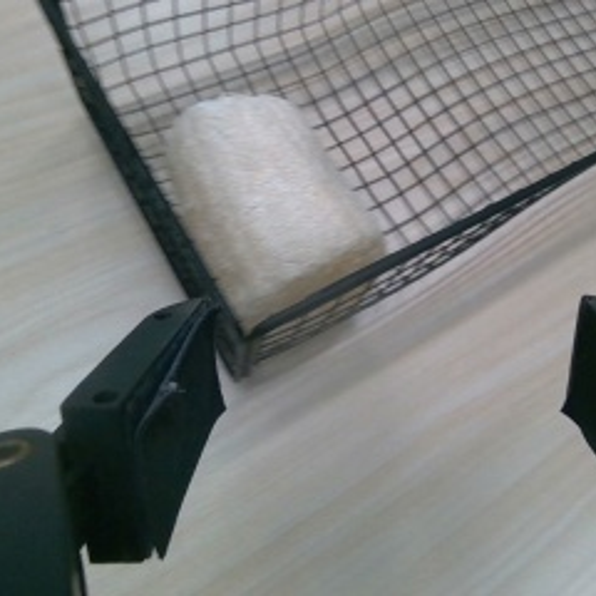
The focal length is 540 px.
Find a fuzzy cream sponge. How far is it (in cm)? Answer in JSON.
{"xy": [281, 229], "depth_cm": 17.1}
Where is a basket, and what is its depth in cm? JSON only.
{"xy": [473, 100], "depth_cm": 29.3}
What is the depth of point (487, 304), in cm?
25.6
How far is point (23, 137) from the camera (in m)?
0.232
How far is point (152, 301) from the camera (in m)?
0.224
